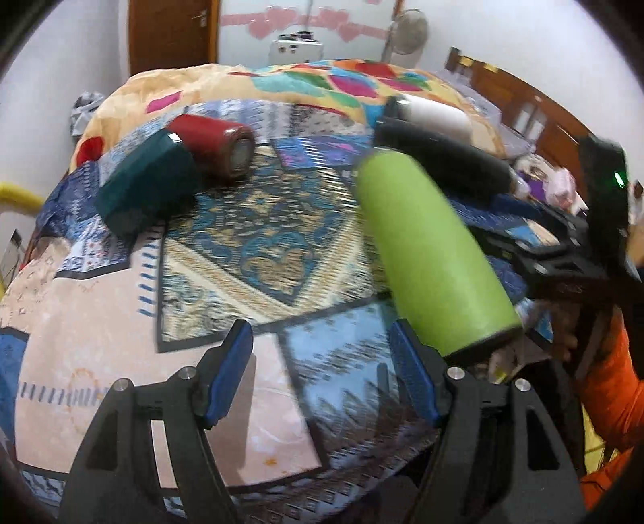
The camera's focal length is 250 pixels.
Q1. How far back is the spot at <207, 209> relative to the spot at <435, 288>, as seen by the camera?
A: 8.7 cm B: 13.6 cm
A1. A

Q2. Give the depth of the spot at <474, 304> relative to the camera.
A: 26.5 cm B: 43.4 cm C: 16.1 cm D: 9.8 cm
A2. D

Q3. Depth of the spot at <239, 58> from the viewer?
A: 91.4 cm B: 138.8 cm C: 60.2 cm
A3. B

